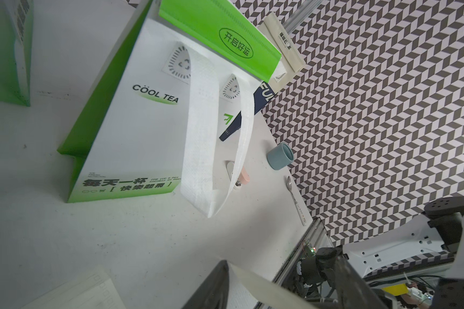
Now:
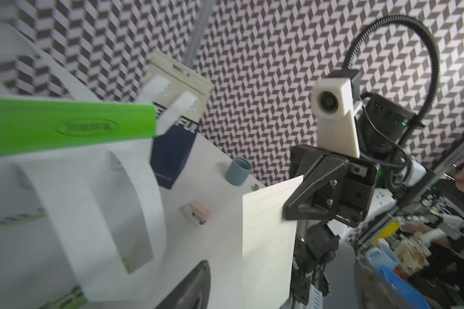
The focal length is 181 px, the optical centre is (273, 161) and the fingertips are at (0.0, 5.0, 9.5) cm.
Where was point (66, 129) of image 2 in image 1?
[224, 35]
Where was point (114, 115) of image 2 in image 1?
[256, 45]
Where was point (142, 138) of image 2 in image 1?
[256, 78]
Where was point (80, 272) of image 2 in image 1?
[187, 162]
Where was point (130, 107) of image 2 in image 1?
[268, 43]
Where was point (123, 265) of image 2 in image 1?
[211, 179]
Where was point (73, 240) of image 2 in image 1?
[192, 132]
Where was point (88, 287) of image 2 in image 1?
[185, 177]
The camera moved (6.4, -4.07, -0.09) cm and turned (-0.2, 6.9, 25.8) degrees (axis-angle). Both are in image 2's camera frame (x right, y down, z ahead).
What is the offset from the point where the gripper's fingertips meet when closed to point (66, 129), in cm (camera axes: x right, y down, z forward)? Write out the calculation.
Match in image 1: (224, 35)
Lens distortion: small
With the camera's turn undone = (224, 35) rotated by (0.2, -6.9, -25.8) degrees = (146, 68)
Shift in x = 146 - 66 = 80 px
Pixels from centre = 146 - 273 = -127 px
Depth = (focal length * move right - pixels from centre * move ahead) / shift = (181 * 6.4 - (-127) * (-0.09)) / 80 = (1158.4 - 11.43) / 80 = 1146.97 / 80 = 14.3 cm
Right of the camera ~ -16.5 cm
Down from the camera ~ -2.4 cm
Offset = (right, down, depth) - fingertips = (-16.5, -2.4, 14.3) - (0.0, 5.0, 9.5) = (-16.5, -7.4, 4.8) cm
Would closing now pinch that exact spot? no
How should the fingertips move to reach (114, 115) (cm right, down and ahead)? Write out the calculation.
Match in image 1: (256, 45)
Lens distortion: small
With the camera's turn undone = (256, 45) rotated by (0.2, -6.9, -25.8) degrees = (183, 65)
Shift in x = 183 - 114 = 69 px
Pixels from centre = 183 - 273 = -90 px
Depth = (focal length * move right - pixels from centre * move ahead) / shift = (181 * 6.4 - (-90) * (-0.09)) / 69 = (1158.4 - 8.1) / 69 = 1150.3 / 69 = 16.7 cm
Right of the camera ~ -14.8 cm
Down from the camera ~ -4.0 cm
Offset = (right, down, depth) - fingertips = (-14.8, -4.0, 16.7) - (0.0, 5.0, 9.5) = (-14.8, -9.0, 7.2) cm
Would closing now pinch that exact spot? no
